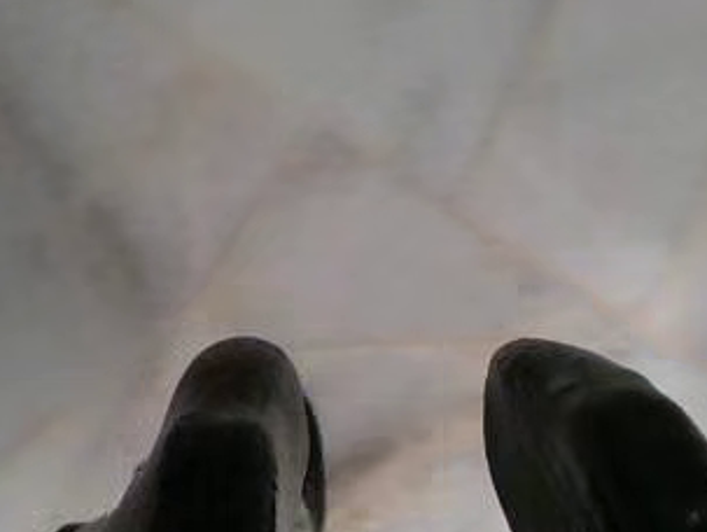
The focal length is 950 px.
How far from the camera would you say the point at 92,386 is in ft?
2.061

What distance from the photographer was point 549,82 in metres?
0.670

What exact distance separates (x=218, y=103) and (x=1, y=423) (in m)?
0.264

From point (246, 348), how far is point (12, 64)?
2.015 ft

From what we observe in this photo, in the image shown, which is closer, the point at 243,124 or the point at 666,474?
the point at 666,474

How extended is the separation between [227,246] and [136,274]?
0.214 ft

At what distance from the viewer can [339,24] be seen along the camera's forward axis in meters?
0.663

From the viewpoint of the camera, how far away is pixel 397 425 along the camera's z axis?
0.641 meters

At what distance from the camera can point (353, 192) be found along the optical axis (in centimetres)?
65.4

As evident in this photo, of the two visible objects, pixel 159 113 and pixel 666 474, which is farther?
pixel 159 113

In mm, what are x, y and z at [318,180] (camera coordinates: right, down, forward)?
(-25, -58, 653)

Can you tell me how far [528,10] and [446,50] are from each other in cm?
6.4

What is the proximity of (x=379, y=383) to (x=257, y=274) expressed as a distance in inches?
4.40

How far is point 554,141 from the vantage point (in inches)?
26.26

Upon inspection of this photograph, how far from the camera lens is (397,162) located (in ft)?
2.158

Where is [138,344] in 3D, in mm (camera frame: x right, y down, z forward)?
(-147, 54, 633)

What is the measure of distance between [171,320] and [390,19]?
0.258 m

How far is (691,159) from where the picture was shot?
0.674m

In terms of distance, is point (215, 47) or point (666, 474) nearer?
point (666, 474)

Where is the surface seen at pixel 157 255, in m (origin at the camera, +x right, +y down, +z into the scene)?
(-0.135, -0.007, 0.640)

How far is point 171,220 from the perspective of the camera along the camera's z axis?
0.642m
